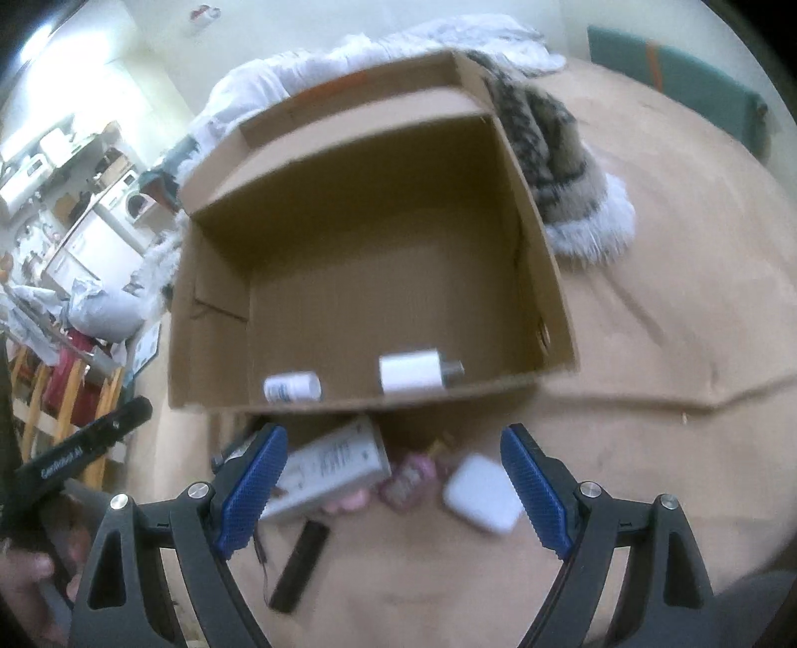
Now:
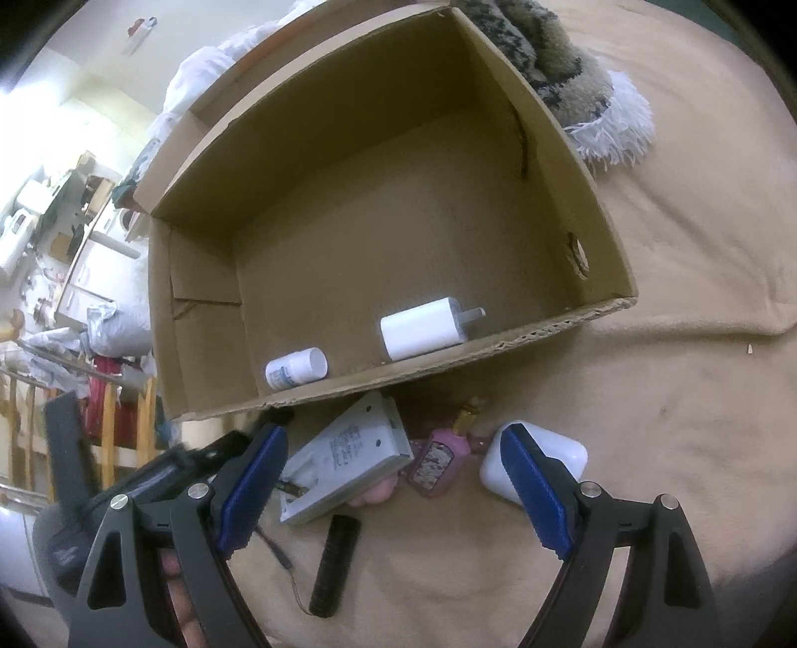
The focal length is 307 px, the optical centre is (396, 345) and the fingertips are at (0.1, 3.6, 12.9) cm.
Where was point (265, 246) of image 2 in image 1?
[282, 275]
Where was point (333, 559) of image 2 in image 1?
[300, 560]
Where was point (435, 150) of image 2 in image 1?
[450, 228]
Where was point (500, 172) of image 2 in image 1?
[498, 258]
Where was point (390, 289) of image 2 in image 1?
[388, 334]
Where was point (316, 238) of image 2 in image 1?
[331, 279]
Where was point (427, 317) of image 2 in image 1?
[418, 362]
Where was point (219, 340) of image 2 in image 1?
[225, 347]
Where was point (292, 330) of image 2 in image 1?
[293, 353]
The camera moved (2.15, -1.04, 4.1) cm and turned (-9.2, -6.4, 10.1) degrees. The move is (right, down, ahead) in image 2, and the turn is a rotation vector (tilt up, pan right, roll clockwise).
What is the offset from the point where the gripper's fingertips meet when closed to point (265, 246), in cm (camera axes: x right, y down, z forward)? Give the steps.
Same point in image 1: (282, 275)
Lens distortion: too large to triangulate
Estimated depth ≈ 26.5 cm
Right of the camera ≈ -12.6 cm
Down from the camera ≈ -9.5 cm
Offset = (right, down, depth) - fingertips = (-12.6, -9.5, 26.5) - (0.1, 3.6, 12.9) = (-12.7, -13.1, 13.6) cm
Would the fingertips close on that exact spot? no
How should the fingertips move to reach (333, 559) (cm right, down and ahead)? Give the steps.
Same point in image 1: (300, 560)
Lens distortion: too large to triangulate
Estimated depth ≈ 17.2 cm
Right of the camera ≈ -4.4 cm
Down from the camera ≈ 14.9 cm
Offset = (right, down, depth) - fingertips = (-4.4, 14.9, 17.2) - (0.1, 3.6, 12.9) = (-4.5, 11.3, 4.3) cm
Would the fingertips close on that exact spot? no
